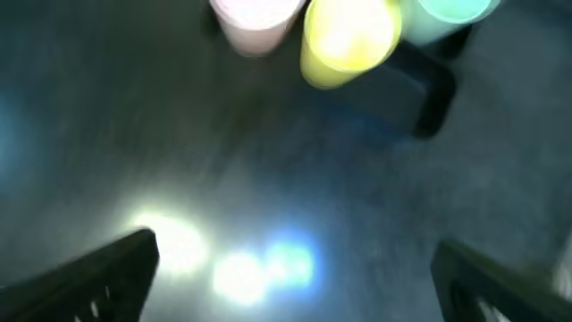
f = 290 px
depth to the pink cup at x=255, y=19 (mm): 229
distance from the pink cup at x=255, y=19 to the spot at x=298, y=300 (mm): 276
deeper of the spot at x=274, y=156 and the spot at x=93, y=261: spot at x=274, y=156
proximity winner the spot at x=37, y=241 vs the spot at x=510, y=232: spot at x=37, y=241
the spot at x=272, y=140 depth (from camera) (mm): 316
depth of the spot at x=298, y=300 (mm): 308
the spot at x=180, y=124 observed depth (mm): 306
